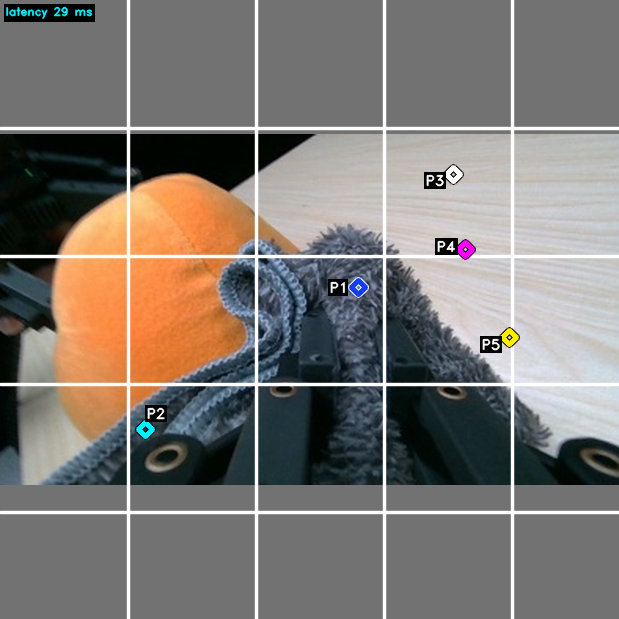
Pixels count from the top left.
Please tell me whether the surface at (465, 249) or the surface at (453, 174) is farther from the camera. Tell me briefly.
The surface at (453, 174), it's more distant.

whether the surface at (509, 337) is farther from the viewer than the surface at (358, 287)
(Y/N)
Y

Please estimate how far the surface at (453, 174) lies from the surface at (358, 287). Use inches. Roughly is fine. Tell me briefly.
It's about 11 inches.

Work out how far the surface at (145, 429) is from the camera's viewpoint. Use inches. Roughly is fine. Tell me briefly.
I'd say 4 inches.

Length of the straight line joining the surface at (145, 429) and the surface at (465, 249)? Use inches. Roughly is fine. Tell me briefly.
Just about 9 inches.

